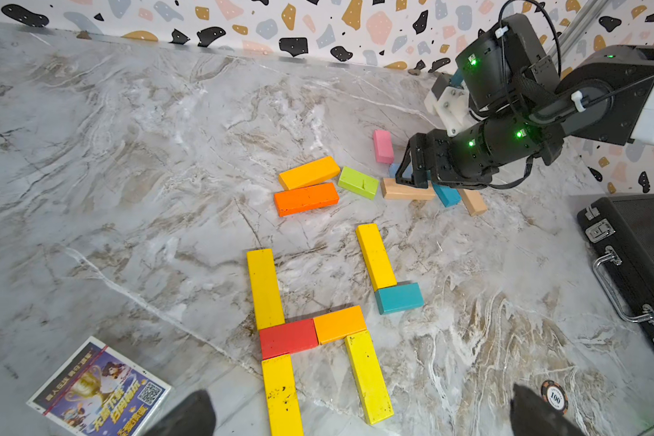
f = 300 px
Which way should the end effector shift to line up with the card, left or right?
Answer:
left
